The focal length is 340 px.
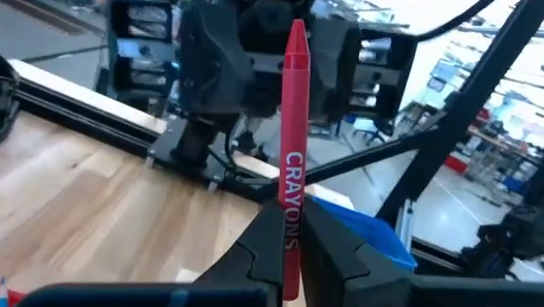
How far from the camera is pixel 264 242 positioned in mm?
74

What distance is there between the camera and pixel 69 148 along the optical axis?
468mm

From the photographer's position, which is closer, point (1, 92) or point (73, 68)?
point (1, 92)

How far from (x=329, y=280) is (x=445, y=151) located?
53.4 centimetres

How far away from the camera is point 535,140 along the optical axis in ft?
14.181

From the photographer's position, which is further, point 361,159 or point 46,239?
point 361,159

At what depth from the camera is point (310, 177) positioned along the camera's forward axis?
0.555 meters

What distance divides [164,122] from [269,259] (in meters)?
0.648

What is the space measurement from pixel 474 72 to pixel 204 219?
44.3cm

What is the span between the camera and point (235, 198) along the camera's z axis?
545 millimetres

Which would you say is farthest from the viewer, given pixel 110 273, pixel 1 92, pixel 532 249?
pixel 532 249

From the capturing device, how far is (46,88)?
0.567 m

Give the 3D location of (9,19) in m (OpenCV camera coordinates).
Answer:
(-2.748, -1.407, 3.412)

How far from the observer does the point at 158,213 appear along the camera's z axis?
429 mm

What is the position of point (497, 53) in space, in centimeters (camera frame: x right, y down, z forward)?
(31.8, -14.1, 48.0)

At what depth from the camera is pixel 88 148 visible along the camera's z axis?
0.489 metres

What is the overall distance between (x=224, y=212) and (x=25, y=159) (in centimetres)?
26.8

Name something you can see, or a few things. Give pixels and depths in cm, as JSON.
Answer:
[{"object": "red crayon", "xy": [292, 157], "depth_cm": 9.7}]
